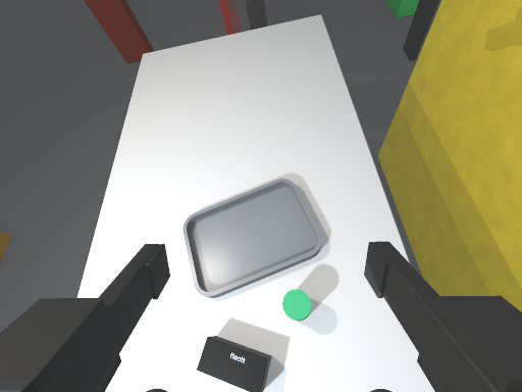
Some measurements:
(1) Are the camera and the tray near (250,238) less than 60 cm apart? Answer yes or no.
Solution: Yes.
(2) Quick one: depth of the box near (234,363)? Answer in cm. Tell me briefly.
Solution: Somewhere near 30.4 cm.
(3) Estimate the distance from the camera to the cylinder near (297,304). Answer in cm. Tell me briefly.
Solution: Roughly 31.0 cm.
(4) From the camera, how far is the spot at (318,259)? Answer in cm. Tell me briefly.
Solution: Maybe 38.1 cm.
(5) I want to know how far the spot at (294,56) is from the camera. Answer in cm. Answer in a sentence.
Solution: It's roughly 62.3 cm from the lens.
